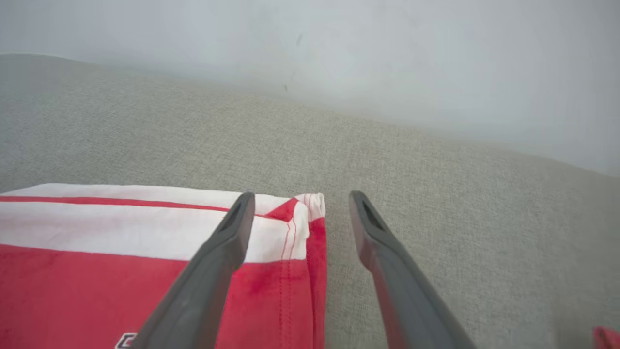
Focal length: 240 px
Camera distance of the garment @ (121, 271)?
approximately 154 millimetres

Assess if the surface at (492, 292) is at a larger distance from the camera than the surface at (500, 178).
no

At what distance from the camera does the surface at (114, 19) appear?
approximately 432 millimetres

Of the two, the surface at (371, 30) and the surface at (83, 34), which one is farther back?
the surface at (83, 34)

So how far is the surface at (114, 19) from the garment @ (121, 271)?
approximately 539 millimetres

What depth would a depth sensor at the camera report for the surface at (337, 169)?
approximately 214 millimetres

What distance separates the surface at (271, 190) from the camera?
approximately 198 millimetres

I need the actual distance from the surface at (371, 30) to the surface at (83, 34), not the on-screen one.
approximately 609 millimetres

